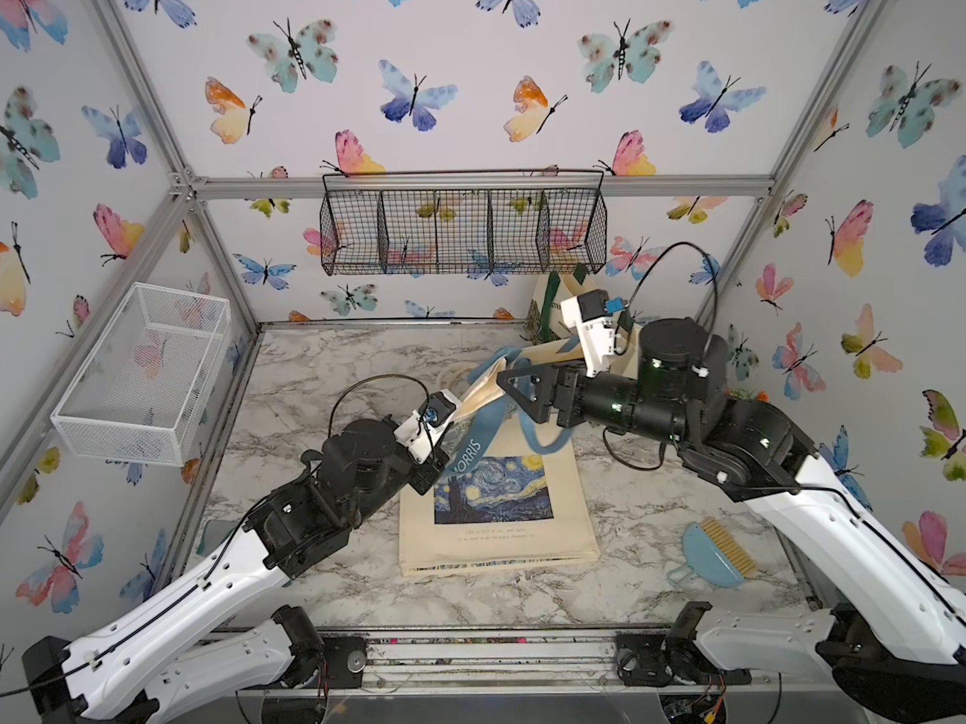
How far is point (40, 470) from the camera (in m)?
0.65
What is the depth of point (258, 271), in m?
1.14
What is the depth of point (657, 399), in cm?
43.9
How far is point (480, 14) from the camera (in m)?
0.75
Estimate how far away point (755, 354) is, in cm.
106.3
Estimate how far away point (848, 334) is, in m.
0.79
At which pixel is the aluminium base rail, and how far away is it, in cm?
(652, 661), 74.8 cm
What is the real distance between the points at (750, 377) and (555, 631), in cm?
72.5
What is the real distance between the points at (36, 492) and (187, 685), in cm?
36.2
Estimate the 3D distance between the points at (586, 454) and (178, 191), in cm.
98.0
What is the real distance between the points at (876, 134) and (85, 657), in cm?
121.1
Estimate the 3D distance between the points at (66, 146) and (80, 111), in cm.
7.7
